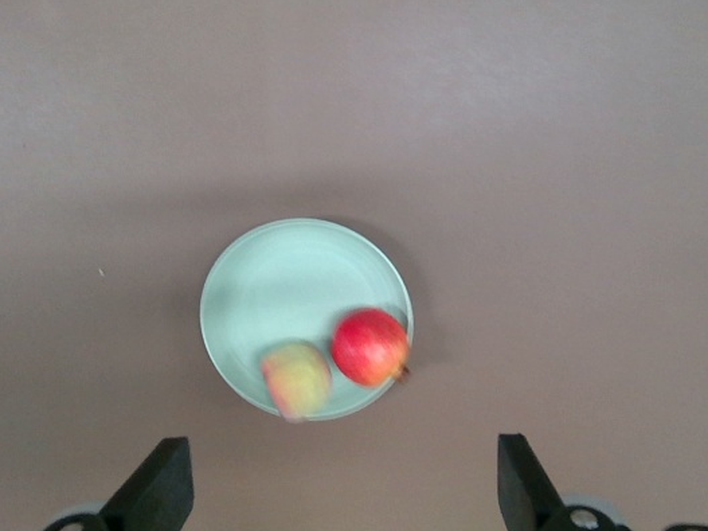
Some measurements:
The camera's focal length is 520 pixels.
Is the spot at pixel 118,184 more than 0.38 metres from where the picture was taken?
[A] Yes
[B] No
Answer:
A
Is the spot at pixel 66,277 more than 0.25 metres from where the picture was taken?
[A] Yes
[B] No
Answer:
A
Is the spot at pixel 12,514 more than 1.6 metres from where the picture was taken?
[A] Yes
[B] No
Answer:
B
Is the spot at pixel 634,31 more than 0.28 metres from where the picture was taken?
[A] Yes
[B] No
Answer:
A
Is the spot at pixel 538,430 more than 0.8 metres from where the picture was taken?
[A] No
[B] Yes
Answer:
A
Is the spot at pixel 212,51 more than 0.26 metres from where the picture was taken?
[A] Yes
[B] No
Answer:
A
